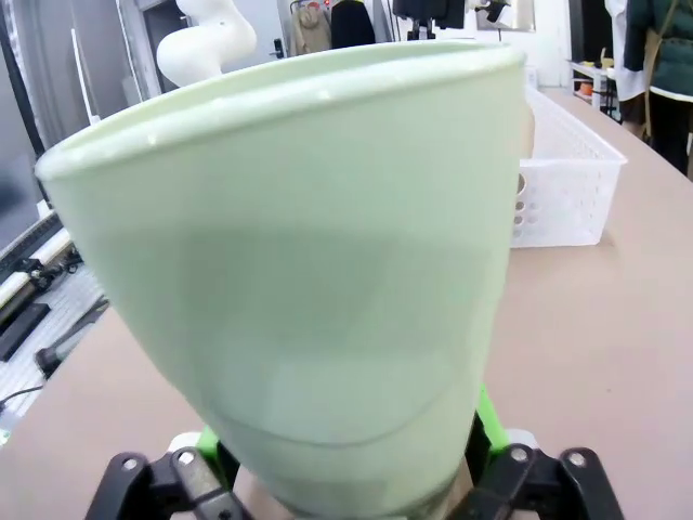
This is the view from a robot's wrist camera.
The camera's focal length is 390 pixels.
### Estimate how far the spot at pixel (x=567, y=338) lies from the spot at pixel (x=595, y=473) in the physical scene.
14 cm

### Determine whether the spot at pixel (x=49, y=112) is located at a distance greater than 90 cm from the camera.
yes

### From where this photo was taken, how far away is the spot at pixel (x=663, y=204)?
30 cm

